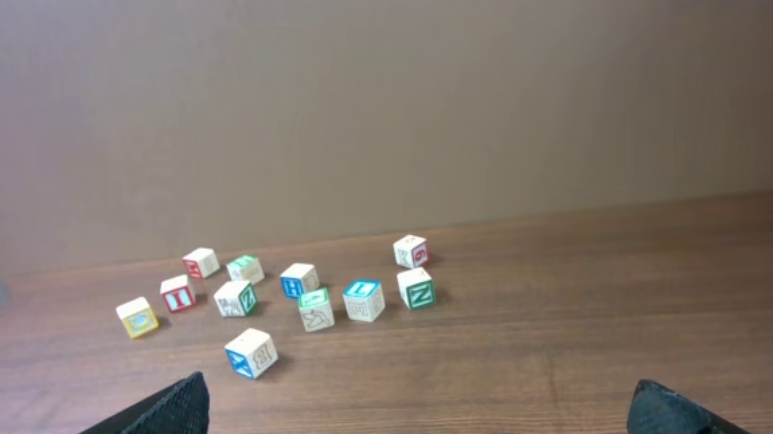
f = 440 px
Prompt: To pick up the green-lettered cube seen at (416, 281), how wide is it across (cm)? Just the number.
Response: 3.5

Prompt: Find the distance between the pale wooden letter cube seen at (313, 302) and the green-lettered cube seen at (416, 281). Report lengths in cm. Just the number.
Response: 10.6

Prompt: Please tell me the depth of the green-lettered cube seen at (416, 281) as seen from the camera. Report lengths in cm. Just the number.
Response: 45.0

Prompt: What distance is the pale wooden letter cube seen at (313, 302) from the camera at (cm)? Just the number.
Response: 44.2

